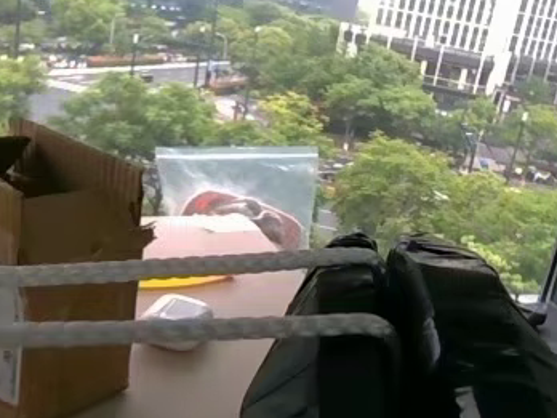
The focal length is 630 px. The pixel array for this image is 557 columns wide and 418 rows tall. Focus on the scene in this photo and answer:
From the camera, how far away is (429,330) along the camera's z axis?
66 millimetres

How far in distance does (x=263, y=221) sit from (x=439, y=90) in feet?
1.17

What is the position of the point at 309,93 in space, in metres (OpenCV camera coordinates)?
(0.048, -0.171, 0.936)

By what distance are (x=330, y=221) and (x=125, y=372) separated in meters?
0.63

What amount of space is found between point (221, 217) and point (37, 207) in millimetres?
573

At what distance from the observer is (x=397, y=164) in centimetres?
102.7

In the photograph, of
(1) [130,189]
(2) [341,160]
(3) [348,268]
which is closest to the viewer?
(3) [348,268]

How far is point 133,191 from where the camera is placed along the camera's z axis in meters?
0.42

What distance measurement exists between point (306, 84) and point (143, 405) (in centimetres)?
61.2

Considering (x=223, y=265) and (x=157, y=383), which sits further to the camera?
(x=157, y=383)

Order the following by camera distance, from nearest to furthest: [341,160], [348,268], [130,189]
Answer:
1. [348,268]
2. [130,189]
3. [341,160]

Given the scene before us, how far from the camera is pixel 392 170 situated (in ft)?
3.37

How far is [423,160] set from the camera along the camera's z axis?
1045 millimetres

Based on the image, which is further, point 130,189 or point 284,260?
point 130,189

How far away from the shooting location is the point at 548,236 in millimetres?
1212

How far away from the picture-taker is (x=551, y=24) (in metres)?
1.04

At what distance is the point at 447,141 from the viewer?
104.6cm

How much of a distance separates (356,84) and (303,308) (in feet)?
2.99

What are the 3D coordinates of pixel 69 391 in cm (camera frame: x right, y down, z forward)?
(-12.5, 11.0, 38.6)

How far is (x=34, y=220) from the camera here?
354 millimetres

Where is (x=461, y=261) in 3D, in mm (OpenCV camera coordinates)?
(24, 7, 80)

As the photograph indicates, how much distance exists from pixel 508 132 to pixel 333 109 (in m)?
0.35
